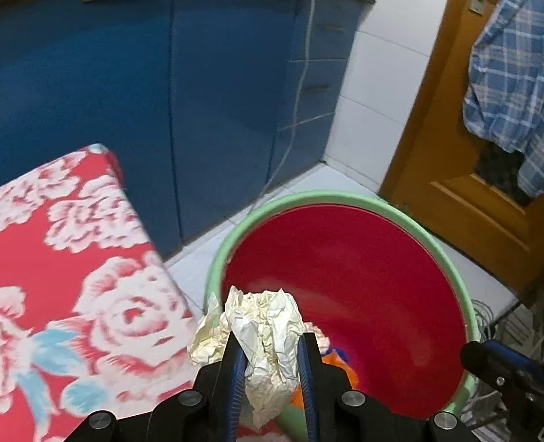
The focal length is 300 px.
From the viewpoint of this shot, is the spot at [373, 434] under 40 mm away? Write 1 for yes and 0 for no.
0
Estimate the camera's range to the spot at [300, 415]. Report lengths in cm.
14 cm
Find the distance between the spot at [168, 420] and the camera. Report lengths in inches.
2 in
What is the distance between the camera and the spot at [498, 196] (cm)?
85 cm
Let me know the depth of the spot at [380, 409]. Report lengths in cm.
6 cm
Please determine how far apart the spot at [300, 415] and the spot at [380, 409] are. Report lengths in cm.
10 cm
